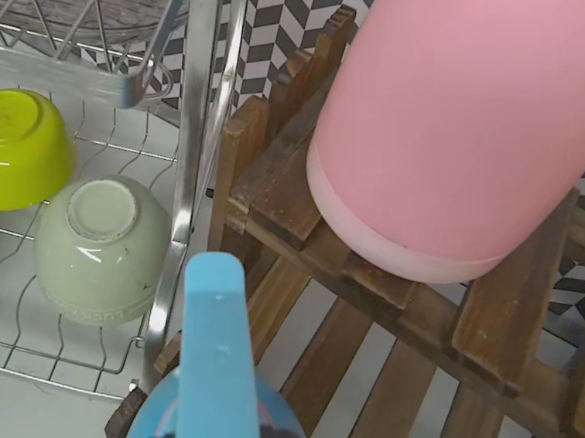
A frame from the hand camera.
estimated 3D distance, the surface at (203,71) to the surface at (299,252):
9.1 centimetres.
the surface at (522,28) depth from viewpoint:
14.3 centimetres.
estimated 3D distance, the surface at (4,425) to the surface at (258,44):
37.5 centimetres.
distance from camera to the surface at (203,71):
23.8 centimetres.
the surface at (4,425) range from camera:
37.1 centimetres.
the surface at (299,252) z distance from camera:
21.5 centimetres.
